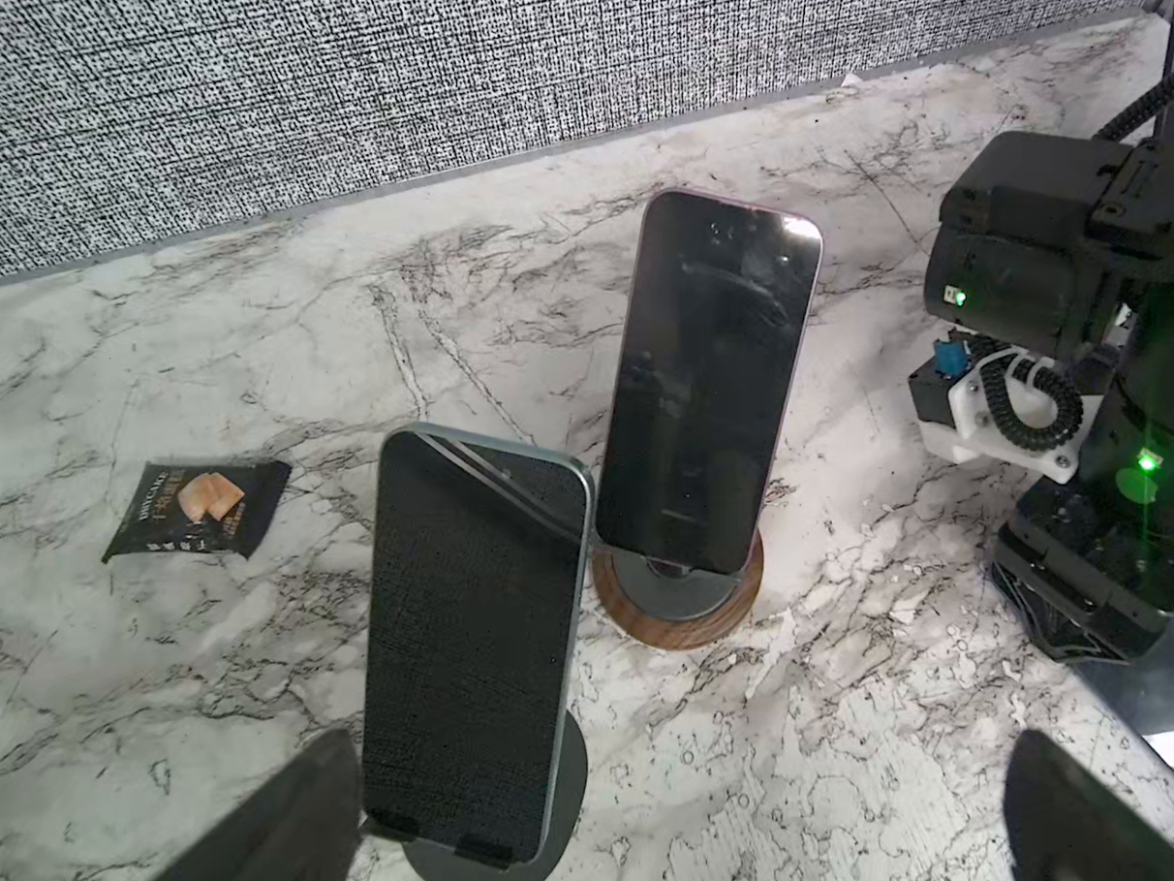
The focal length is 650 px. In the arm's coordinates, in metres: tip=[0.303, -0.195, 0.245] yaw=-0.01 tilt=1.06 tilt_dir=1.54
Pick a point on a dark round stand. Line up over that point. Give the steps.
Dark round stand: pixel (665, 604)
Where the gripper would land: (650, 825)
Offset right in the image ≈ 0.006 m
Offset up in the image ≈ 0.089 m
Image right, in the arm's axes = (cos(yaw), sin(yaw)) = (cos(-0.01), sin(-0.01)) = (1.000, -0.010)
Image up, in the arm's axes = (-sin(yaw), cos(yaw)) = (0.010, 1.000)
Move = offset right × image right + offset up × image up = 0.006 × (1.000, -0.010) + 0.089 × (0.010, 1.000) = (0.007, 0.089) m
Target = tip + move = (0.303, -0.195) + (0.007, 0.089) = (0.310, -0.106) m
Distance to move = √(0.007² + 0.089²) = 0.089 m
Already lined up (within 0.02 m)? 0.089 ≥ 0.02, so no
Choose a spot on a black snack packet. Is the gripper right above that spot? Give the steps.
Black snack packet: pixel (200, 507)
Where the gripper would land: (650, 825)
Offset right in the image ≈ -0.239 m
Offset up in the image ≈ 0.131 m
Image right, in the arm's axes = (cos(yaw), sin(yaw)) = (cos(-0.01), sin(-0.01)) = (1.000, -0.010)
Image up, in the arm's axes = (-sin(yaw), cos(yaw)) = (0.010, 1.000)
Move = offset right × image right + offset up × image up = -0.239 × (1.000, -0.010) + 0.131 × (0.010, 1.000) = (-0.238, 0.133) m
Target = tip + move = (0.303, -0.195) + (-0.238, 0.133) = (0.065, -0.062) m
Distance to move = √((-0.238)² + 0.133²) = 0.273 m
Lined up (within 0.02 m)? 0.273 ≥ 0.02, so no
